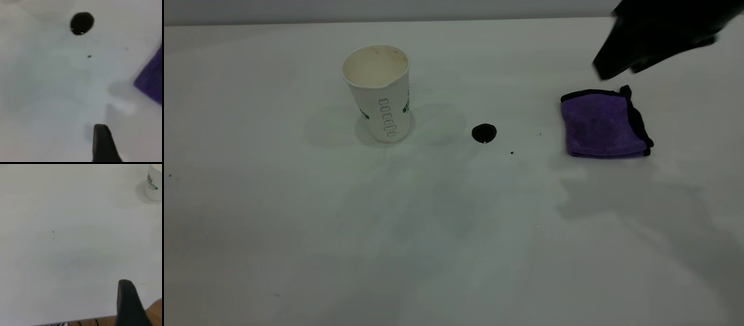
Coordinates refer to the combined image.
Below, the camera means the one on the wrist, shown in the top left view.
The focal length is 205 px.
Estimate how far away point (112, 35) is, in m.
0.314
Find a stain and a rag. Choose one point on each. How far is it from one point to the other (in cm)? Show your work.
Stain: pixel (82, 23), depth ≈ 32.5 cm
Rag: pixel (155, 82), depth ≈ 29.1 cm
Offset across the image ≈ 13.6 cm
Depth offset = 32.5 − 29.1 = 3.4 cm
Total distance = √(offset across the image² + depth offset²) = √(13.6² + 3.4²) = 14.0 cm
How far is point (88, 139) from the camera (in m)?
0.309
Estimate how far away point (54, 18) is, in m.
0.339
